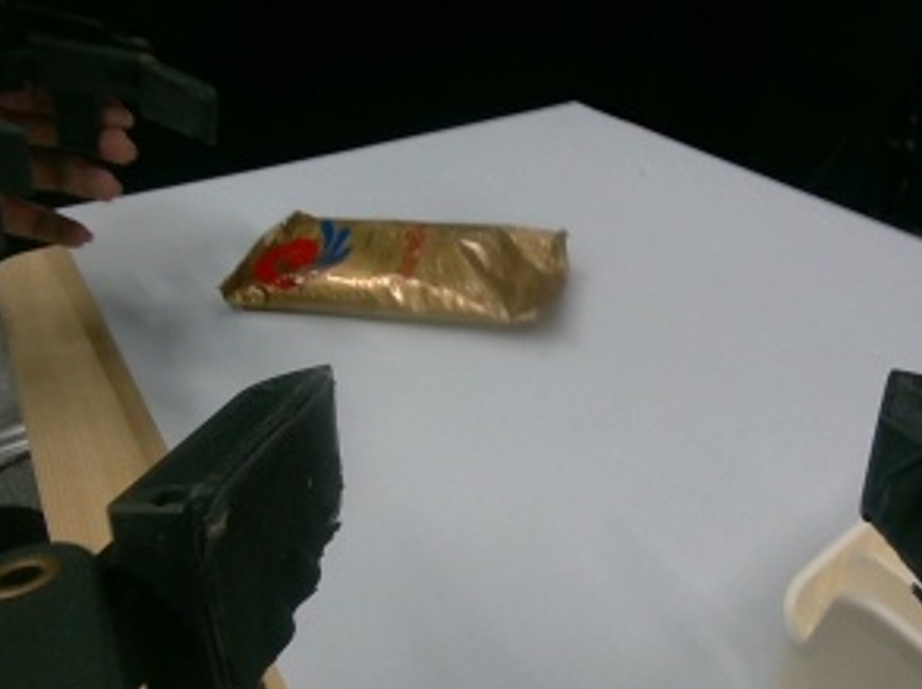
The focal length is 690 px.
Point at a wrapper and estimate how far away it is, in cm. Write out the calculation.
Pixel: (331, 265)
Edges: (242, 258), (565, 279)
Apparent span = sqrt((565 - 242)**2 + (279 - 258)**2) = 324 px
Actual span ~ 19.6 cm
Depth = focal length * actual span / apparent span = 690 * 19.6 / 324 = 41.7 cm
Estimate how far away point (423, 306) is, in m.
0.386
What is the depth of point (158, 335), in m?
0.382
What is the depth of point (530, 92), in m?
1.425
